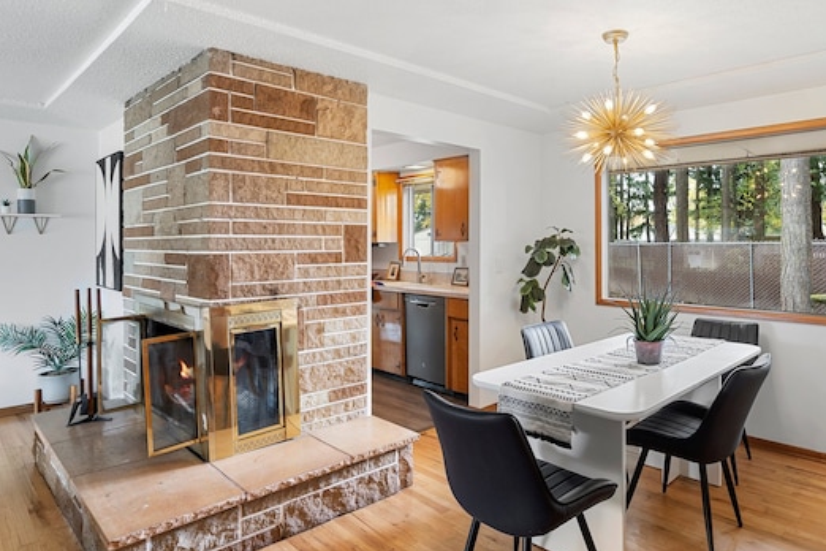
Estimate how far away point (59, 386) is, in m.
4.232
